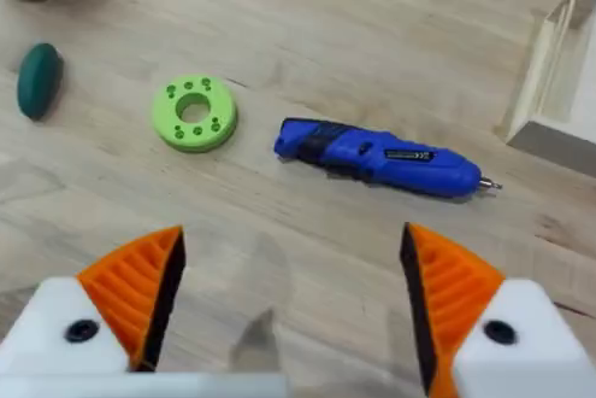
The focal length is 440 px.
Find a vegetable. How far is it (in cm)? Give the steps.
Position in the image: (40, 81)
Edges: (28, 117), (49, 44)
Size in pixels = sqrt((49 - 28)^2 + (117 - 44)^2) = 76 px
Actual size: about 8.8 cm
Depth = focal length * actual size / size in pixels = 440 * 8.8 / 76 = 50.9 cm
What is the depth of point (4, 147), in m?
0.480
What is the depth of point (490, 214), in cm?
45.1
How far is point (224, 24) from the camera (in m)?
0.531
